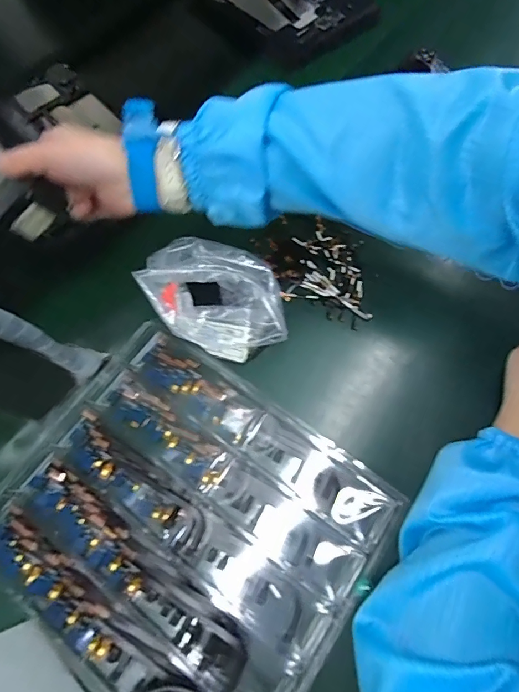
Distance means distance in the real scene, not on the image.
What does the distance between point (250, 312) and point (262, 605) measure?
0.218 metres

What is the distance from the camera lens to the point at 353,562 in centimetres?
32.6

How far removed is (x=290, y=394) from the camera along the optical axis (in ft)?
1.245

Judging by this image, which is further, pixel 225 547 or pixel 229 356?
pixel 229 356

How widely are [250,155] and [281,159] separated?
22mm

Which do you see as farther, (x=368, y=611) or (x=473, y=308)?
(x=473, y=308)

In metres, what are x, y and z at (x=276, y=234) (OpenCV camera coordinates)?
(0.020, -0.117, 0.436)

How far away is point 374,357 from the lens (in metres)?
0.379

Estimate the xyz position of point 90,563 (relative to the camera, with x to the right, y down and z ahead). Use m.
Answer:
(-0.120, 0.158, 0.358)

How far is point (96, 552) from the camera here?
360 millimetres

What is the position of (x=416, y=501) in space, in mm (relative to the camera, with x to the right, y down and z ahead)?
(120, 115, 324)

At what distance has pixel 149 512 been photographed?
0.365 metres

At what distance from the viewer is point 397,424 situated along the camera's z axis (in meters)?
0.356

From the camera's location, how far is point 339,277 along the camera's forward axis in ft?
1.340

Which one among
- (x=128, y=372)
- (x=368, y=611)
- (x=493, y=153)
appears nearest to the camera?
(x=493, y=153)

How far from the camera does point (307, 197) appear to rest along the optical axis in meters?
0.301

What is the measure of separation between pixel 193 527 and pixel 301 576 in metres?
0.090

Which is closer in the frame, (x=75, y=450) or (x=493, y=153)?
(x=493, y=153)

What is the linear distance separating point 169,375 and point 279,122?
0.767ft

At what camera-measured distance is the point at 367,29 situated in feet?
1.665

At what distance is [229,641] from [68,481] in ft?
0.563

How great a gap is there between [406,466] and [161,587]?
0.201 m

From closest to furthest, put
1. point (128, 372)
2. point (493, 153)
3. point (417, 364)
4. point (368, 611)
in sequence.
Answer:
1. point (493, 153)
2. point (368, 611)
3. point (417, 364)
4. point (128, 372)
